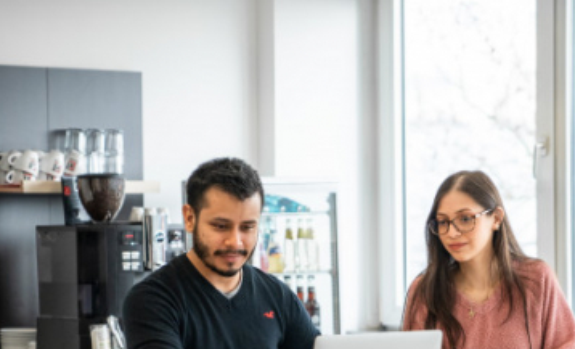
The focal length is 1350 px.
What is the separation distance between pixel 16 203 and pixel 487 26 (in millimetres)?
1896

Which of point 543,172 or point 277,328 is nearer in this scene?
point 277,328

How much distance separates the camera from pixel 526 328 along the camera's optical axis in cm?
356

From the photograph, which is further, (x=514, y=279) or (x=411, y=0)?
(x=411, y=0)

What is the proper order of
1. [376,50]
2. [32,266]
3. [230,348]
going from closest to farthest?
1. [230,348]
2. [32,266]
3. [376,50]

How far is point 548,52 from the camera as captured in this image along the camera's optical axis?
4937 millimetres

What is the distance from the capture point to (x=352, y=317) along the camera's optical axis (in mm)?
5170

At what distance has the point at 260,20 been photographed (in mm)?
5224

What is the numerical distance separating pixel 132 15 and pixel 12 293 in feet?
3.58

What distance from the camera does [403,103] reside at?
547cm

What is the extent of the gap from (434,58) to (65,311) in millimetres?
1863

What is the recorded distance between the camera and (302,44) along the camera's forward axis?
5.23 meters

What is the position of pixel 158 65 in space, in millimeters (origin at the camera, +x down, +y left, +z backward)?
(-393, 465, -4993)

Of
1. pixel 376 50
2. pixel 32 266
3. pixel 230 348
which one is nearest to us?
pixel 230 348

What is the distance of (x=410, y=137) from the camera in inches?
215

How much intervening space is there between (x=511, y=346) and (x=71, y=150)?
1.79 m

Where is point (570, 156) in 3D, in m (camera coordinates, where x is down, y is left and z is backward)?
(-0.07, -1.04, -4.91)

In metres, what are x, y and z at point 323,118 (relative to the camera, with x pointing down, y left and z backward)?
(-0.22, -0.14, -5.28)

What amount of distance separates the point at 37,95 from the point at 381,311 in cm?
164

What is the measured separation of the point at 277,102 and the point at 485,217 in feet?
5.62

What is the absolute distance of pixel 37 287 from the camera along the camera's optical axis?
4618 millimetres

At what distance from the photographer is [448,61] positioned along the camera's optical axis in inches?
210

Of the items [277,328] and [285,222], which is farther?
[285,222]
